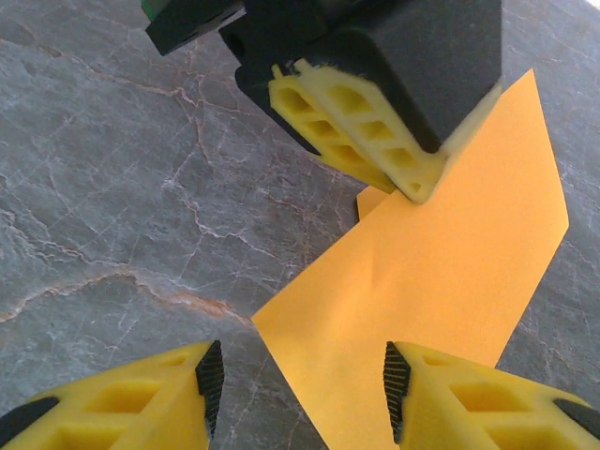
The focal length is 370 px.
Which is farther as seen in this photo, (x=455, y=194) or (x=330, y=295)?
(x=455, y=194)

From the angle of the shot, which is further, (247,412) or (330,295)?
(247,412)

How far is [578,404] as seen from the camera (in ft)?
0.21

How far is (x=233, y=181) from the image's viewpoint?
0.538 feet

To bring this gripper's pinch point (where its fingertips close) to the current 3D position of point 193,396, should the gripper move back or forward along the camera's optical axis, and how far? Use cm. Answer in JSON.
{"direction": "back", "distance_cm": 2.0}

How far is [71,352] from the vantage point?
116mm

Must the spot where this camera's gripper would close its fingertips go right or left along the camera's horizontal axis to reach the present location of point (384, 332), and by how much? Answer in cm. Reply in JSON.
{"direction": "right", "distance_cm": 2.4}

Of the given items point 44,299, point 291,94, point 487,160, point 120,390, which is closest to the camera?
point 120,390

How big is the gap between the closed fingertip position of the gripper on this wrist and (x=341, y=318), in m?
0.01

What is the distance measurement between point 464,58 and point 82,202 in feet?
0.45

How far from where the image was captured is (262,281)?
0.479 ft

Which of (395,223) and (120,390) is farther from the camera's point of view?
(395,223)

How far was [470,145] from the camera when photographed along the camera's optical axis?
5.68 inches

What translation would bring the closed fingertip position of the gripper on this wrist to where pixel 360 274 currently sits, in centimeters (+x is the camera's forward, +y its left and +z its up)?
(1.1, -1.6, 2.0)

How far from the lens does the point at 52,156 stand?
14.5 cm

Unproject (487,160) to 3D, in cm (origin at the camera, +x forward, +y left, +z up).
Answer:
(15.0, -7.6, 2.5)

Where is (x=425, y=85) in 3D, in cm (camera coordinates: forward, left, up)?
(7.8, -2.6, 2.9)

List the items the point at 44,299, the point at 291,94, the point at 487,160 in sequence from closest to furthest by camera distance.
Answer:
the point at 291,94
the point at 44,299
the point at 487,160

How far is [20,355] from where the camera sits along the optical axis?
112 mm

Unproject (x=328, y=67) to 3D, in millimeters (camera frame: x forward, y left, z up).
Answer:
(78, -5, 33)

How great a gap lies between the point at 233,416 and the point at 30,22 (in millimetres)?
198

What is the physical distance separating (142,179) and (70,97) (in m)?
0.05

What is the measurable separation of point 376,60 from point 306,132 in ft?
0.13

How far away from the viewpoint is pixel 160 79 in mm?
179

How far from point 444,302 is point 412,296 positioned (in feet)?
0.06

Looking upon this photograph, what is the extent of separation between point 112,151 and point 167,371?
113 millimetres

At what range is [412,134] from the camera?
8.6 centimetres
